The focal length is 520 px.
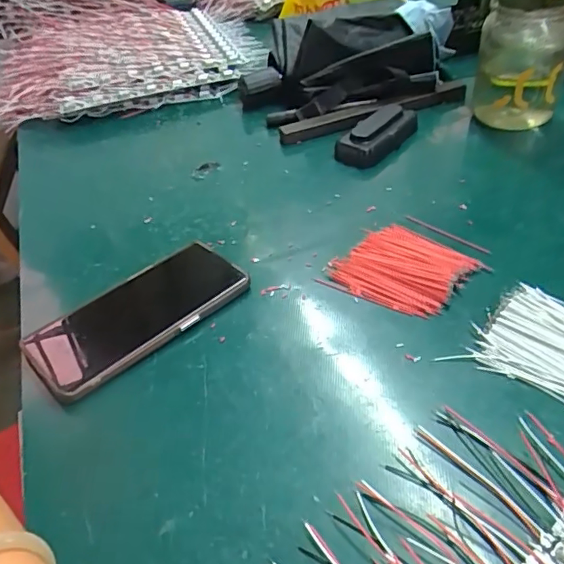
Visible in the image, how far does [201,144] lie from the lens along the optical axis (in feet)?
2.049

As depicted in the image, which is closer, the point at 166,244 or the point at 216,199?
the point at 166,244

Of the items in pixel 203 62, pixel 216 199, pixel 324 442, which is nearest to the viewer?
pixel 324 442

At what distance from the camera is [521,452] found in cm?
29.6

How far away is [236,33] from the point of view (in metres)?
0.805

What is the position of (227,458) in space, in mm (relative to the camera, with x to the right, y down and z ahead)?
(-32, 104, 309)

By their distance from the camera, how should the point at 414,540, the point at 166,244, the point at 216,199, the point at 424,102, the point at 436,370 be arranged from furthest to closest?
the point at 424,102 → the point at 216,199 → the point at 166,244 → the point at 436,370 → the point at 414,540

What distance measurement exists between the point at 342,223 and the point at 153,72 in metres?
0.388

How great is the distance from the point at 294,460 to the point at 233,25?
74.0 centimetres

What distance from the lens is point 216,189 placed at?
53.6 centimetres

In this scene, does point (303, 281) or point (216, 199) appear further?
point (216, 199)

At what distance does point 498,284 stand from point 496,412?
0.394ft

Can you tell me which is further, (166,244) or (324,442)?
(166,244)

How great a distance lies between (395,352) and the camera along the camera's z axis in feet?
1.174

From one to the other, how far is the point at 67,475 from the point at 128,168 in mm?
374

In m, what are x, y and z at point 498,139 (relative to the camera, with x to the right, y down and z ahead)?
(0.224, -0.148, 0.541)

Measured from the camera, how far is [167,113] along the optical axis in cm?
68.8

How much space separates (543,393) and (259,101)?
1.540 feet

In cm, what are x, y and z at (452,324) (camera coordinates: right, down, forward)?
(12.2, 3.0, 37.2)

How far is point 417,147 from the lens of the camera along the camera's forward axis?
0.555 metres

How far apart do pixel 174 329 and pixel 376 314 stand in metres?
0.148

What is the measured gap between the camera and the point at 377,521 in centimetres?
27.7

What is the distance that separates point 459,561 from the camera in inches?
10.21
